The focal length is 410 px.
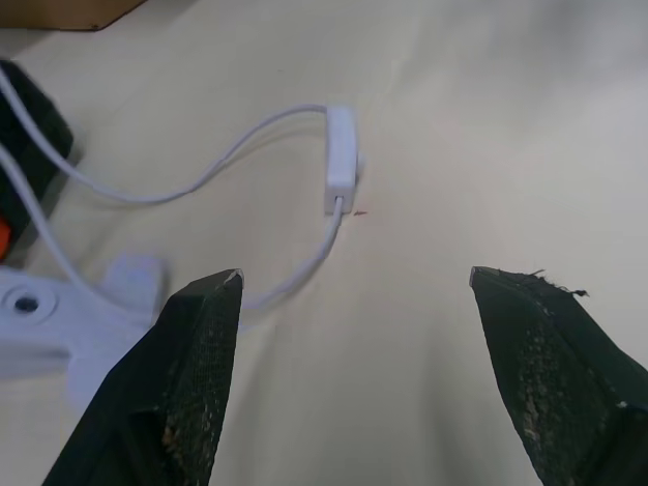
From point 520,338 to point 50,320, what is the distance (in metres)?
0.165

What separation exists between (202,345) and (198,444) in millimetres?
17

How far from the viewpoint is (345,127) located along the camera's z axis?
218 millimetres

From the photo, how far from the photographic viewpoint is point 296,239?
7.58 inches

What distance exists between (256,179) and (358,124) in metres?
0.069

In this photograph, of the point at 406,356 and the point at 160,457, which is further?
the point at 406,356

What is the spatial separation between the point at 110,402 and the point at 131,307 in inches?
4.62

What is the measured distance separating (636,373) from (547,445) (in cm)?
2.1

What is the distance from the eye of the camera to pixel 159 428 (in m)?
0.058

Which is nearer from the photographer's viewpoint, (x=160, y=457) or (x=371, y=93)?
(x=160, y=457)

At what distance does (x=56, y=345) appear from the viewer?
154 millimetres

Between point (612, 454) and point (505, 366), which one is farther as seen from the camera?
point (505, 366)

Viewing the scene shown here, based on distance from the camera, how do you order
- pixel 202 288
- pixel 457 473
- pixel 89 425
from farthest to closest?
pixel 457 473 > pixel 202 288 > pixel 89 425

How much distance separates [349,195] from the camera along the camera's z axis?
194 millimetres

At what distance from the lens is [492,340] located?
9.3cm

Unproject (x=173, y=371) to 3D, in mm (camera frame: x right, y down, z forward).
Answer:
(-23, 20, 63)

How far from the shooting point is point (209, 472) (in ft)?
0.249

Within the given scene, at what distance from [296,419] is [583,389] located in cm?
9.5

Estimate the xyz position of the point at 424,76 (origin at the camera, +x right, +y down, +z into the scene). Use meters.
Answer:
(0.066, -0.110, 0.267)

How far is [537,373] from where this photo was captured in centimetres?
7.3

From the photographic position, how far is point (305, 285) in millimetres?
173

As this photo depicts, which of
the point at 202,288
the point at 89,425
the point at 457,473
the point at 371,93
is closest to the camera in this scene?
the point at 89,425

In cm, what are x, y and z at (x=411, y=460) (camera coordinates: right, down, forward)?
(2.6, 6.5, 12.1)
